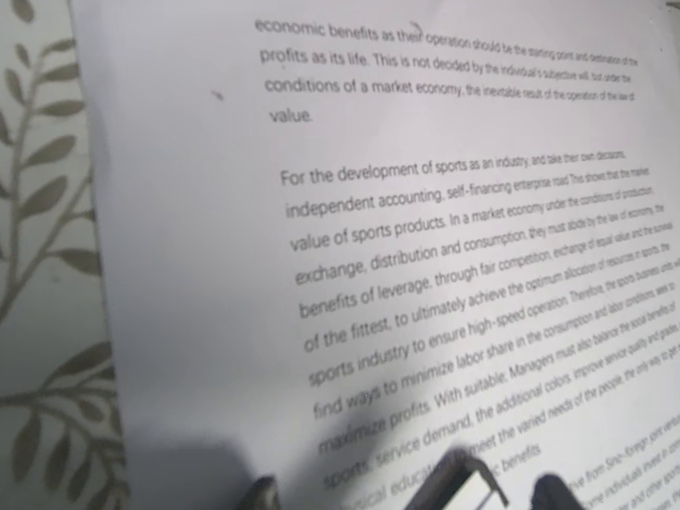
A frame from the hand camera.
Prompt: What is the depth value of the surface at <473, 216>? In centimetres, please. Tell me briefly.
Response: In camera coordinates, the surface at <473, 216> has a depth of 13.5cm.

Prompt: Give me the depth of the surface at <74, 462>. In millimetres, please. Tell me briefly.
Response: From where the picture was taken, the surface at <74, 462> is about 93mm away.

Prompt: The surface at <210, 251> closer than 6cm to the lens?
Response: No.

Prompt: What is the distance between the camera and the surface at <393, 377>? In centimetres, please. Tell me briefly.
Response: The surface at <393, 377> sits 12.0cm from the camera.

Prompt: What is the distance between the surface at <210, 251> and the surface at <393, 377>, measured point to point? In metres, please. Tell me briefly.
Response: The surface at <210, 251> and the surface at <393, 377> are 0.048m apart.

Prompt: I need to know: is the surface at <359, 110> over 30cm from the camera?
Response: No.

